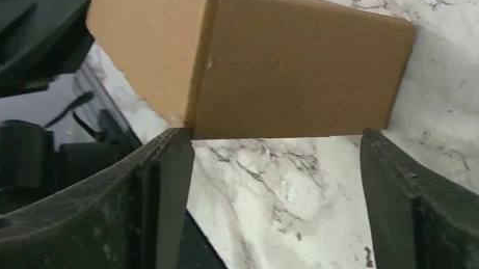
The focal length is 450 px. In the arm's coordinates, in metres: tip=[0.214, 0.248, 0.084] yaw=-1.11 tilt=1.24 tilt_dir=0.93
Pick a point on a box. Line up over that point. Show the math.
Box: at (256, 61)
Going straight down, the gripper lands at: (416, 136)
Offset right in the image: about -0.004 m
Offset up in the image: about 0.025 m
Image right, in the arm's axes = (cos(yaw), sin(yaw)) = (cos(-1.11), sin(-1.11)) = (0.445, -0.896)
Image up, in the arm's axes = (-sin(yaw), cos(yaw)) = (0.896, 0.445)
Move = offset right * image right + offset up * image up = -0.004 * (0.445, -0.896) + 0.025 * (0.896, 0.445) = (0.021, 0.015) m
Goal = tip + move = (0.214, 0.248) + (0.021, 0.015) = (0.235, 0.263) m
Distance to move = sqrt(0.021^2 + 0.015^2) = 0.026 m
Lined up before the move (within 0.02 m)? 0.026 >= 0.02, so no
